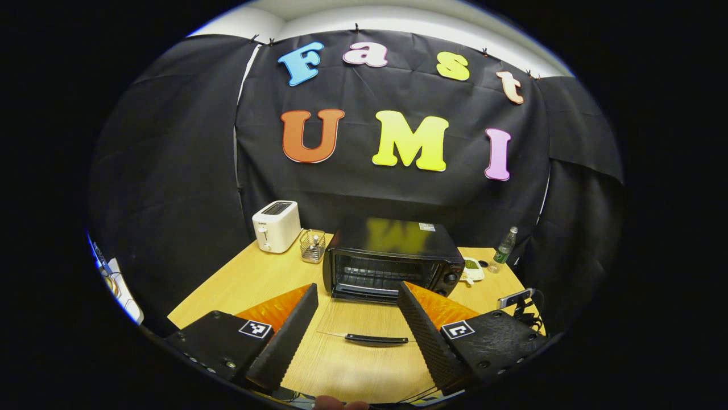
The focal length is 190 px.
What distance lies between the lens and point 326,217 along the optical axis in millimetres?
813

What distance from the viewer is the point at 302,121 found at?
27.14 inches

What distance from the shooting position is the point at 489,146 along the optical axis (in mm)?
633

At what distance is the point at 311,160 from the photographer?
29.38 inches

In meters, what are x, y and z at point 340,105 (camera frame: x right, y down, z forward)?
(-0.098, -0.520, 0.668)

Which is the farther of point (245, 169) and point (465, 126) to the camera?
point (245, 169)

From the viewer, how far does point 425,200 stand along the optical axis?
750 mm

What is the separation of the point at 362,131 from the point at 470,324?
0.783 meters

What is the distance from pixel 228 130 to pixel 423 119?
893mm

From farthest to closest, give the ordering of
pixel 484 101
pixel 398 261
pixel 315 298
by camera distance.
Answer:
pixel 484 101
pixel 398 261
pixel 315 298

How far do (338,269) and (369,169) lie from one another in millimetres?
490

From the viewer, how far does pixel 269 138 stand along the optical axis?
69.5 centimetres

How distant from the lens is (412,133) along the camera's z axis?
689 millimetres

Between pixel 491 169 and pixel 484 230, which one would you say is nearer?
pixel 491 169

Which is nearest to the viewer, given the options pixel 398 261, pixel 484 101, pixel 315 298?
pixel 315 298

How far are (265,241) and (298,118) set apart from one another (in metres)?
0.605

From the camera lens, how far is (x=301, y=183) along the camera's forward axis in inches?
30.50

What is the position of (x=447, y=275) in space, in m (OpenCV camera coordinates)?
(0.185, 0.161, 0.341)

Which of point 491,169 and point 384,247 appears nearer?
point 384,247

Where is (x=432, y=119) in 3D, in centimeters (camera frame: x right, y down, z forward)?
(30.2, -44.5, 65.5)

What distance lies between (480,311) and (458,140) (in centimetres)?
74.1

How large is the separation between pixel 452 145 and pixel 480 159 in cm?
15.0

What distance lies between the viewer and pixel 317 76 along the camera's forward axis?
0.609 metres
